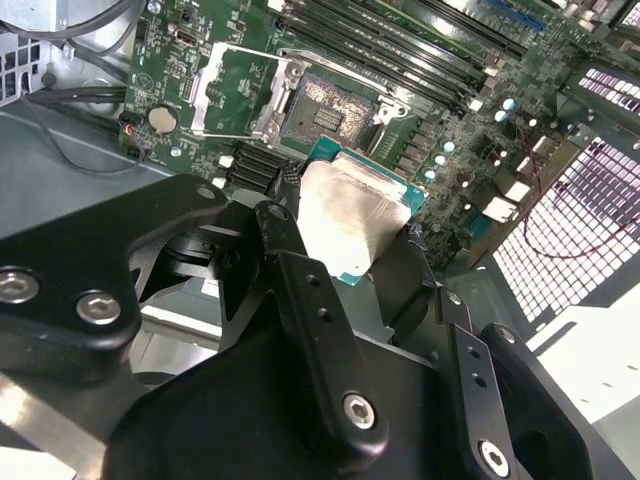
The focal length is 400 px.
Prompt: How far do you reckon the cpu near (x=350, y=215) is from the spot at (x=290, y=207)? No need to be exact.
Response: 0.03 metres

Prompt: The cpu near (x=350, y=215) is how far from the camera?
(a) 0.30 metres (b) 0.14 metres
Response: (b) 0.14 metres

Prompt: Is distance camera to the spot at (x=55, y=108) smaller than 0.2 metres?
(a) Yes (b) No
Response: (b) No

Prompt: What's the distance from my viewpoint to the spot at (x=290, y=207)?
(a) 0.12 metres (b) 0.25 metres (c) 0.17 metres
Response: (a) 0.12 metres

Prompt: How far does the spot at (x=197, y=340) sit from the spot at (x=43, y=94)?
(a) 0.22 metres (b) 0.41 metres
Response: (a) 0.22 metres

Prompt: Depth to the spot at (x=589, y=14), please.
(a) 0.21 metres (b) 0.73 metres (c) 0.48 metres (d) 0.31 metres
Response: (a) 0.21 metres

